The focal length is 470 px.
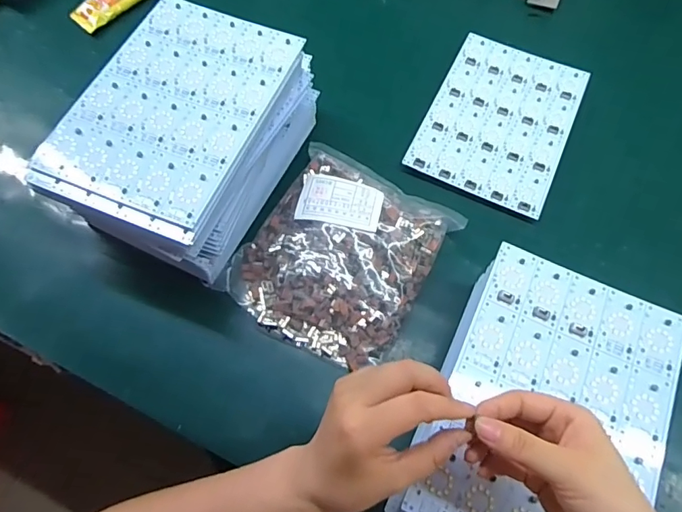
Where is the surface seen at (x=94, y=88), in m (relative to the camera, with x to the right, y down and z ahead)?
(-0.234, -0.160, 0.452)

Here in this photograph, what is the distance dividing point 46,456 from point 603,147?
123.6 cm

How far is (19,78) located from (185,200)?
0.351 metres

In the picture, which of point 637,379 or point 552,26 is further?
point 552,26

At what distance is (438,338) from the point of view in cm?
48.6

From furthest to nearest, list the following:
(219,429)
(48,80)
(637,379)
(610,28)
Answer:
(610,28)
(48,80)
(219,429)
(637,379)

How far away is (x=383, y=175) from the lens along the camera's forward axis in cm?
53.9

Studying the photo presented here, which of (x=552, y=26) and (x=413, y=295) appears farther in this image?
(x=552, y=26)

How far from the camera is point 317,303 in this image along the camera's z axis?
0.474 metres

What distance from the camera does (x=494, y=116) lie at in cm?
58.5

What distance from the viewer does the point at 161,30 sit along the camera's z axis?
48.6 centimetres

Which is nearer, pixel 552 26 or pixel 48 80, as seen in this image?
pixel 48 80

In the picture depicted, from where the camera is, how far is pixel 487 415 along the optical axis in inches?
11.68

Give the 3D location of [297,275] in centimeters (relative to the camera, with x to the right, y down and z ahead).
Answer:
(-4.4, 2.0, 48.2)

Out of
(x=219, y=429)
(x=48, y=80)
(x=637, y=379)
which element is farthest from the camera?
(x=48, y=80)

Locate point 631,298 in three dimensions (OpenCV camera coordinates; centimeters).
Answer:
(25.2, 3.7, 41.1)

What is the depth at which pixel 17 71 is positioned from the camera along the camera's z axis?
584 millimetres

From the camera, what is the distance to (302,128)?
22.04 inches

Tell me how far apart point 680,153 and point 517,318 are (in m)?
0.358

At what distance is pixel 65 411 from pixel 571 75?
1.183 meters

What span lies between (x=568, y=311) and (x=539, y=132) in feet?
0.864

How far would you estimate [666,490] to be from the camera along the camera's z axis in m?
0.427

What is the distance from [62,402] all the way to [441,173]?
1001 mm
